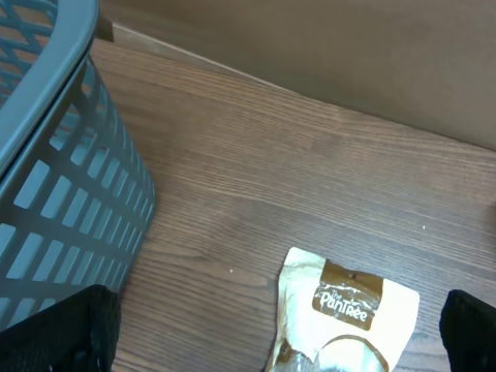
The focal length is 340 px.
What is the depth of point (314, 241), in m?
0.405
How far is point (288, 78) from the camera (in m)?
0.481
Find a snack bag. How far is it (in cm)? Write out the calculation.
Pixel: (348, 311)
Opposite edges: (278, 309), (413, 329)
Span in pixels = √((413 − 278)² + (329 − 309)²) = 136 px
Real span ≈ 14.8 cm
Depth = focal length × real span ÷ span in pixels = 340 × 14.8 ÷ 136 = 37.0 cm
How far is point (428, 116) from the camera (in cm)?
44.6
